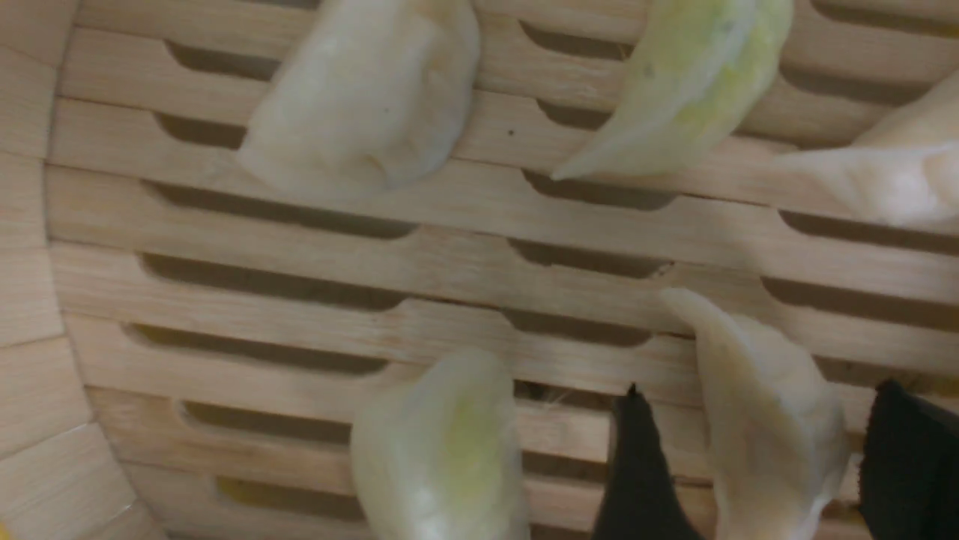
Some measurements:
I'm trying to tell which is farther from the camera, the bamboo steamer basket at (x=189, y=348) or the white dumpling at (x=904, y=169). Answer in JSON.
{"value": "bamboo steamer basket"}
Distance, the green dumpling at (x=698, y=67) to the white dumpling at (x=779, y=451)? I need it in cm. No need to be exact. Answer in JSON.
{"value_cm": 7}
